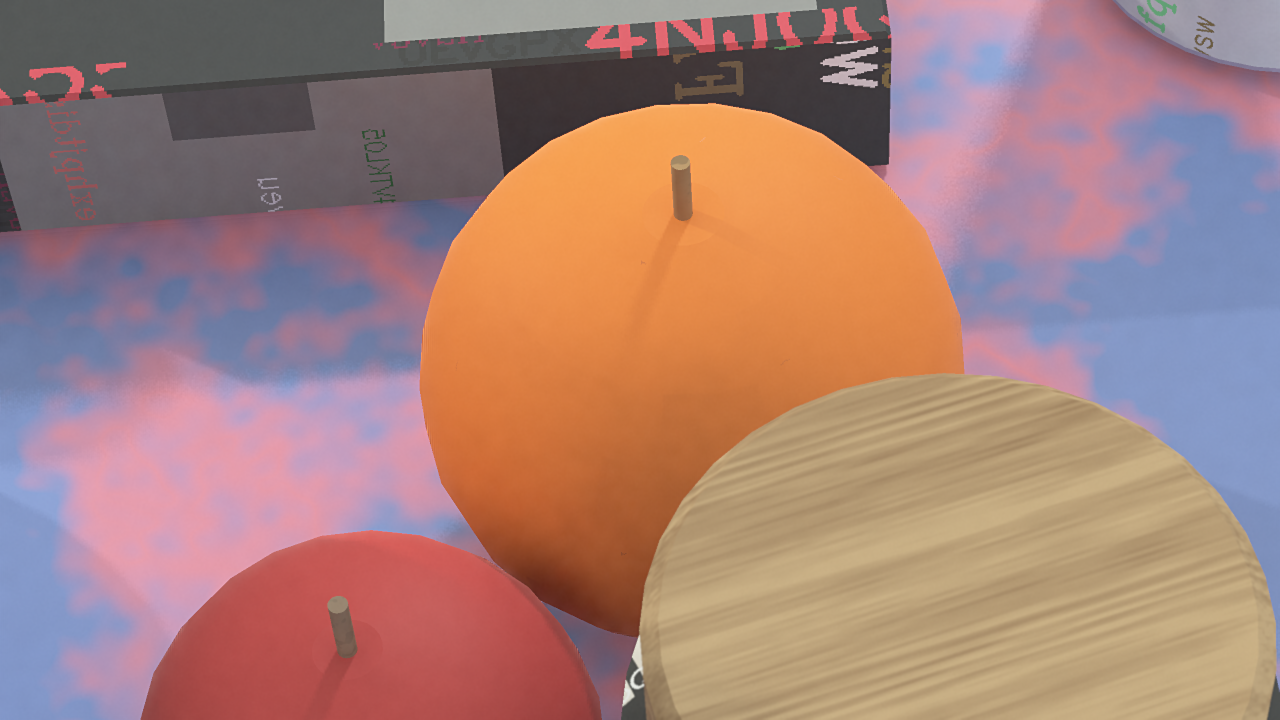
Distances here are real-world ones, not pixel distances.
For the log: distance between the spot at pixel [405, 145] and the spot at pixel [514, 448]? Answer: Roughly 9.5 cm.
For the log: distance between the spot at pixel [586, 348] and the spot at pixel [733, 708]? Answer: Roughly 10.2 cm.
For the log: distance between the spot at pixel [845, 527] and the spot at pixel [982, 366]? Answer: Roughly 16.1 cm.
